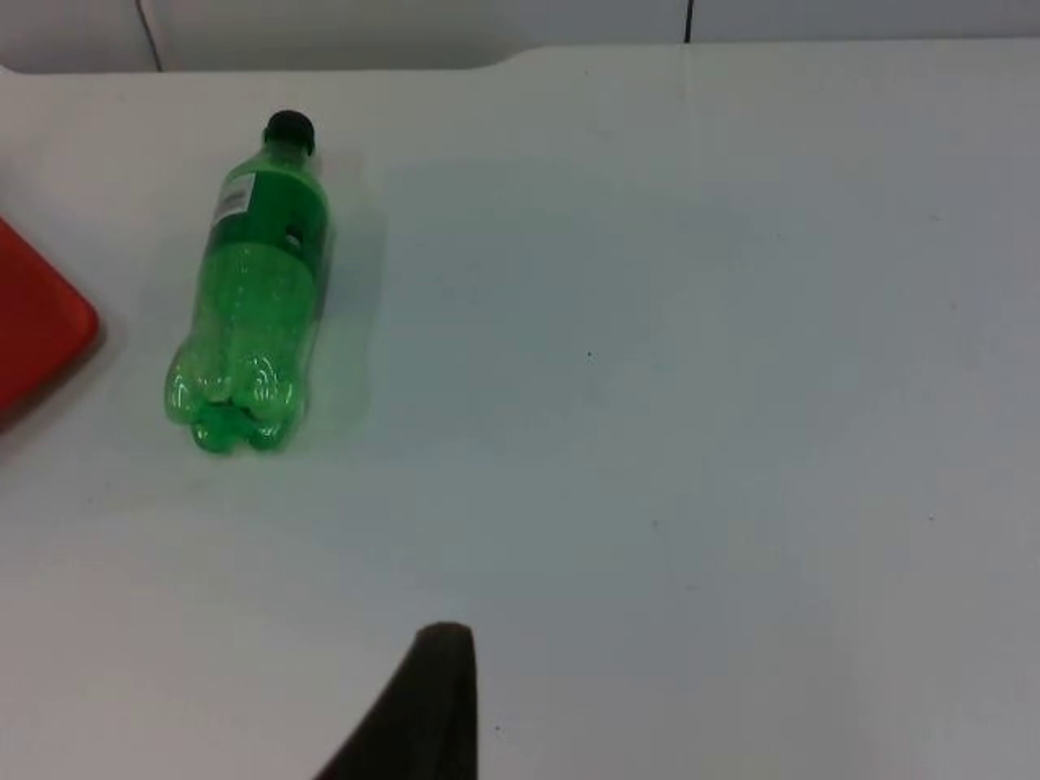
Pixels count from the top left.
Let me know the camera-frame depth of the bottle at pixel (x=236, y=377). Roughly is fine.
467mm

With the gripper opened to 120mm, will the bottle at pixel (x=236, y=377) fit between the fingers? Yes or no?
Yes

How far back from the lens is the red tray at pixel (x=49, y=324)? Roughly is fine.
550mm

